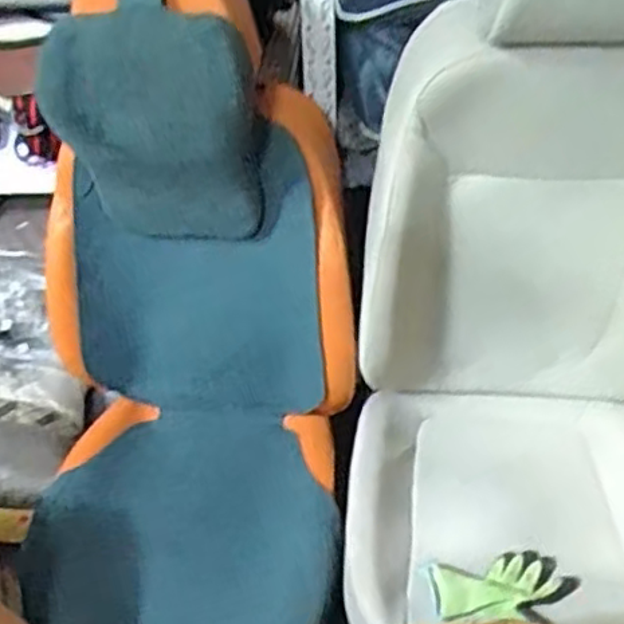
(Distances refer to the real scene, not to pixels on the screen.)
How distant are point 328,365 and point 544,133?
1.761ft

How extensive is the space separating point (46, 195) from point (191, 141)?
468 millimetres

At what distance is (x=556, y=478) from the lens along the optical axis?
4.088 feet

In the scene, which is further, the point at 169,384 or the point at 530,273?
the point at 169,384

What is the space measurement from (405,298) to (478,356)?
0.502 ft

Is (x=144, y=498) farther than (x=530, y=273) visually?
Yes

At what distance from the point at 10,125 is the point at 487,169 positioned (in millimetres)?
820

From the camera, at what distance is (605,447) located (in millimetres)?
1236

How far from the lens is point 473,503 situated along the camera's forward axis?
1.264m

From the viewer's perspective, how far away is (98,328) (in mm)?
1417

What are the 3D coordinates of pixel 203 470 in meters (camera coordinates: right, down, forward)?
(-0.198, 0.289, 1.406)

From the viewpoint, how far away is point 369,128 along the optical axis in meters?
1.230

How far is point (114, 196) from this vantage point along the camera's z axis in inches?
46.23

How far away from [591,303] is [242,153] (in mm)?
561

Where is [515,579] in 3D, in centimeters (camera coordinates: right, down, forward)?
(28.6, 37.5, 109.4)

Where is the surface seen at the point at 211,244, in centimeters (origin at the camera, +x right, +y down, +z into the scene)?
(-16.0, -10.6, 124.2)

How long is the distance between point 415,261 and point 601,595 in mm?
579

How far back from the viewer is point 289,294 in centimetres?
131.5

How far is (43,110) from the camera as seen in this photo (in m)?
1.126

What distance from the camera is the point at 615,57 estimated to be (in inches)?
37.62

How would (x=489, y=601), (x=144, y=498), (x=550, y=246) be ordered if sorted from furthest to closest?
(x=144, y=498) > (x=550, y=246) > (x=489, y=601)

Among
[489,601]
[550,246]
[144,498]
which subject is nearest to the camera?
[489,601]

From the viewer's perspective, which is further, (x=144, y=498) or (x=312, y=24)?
(x=144, y=498)
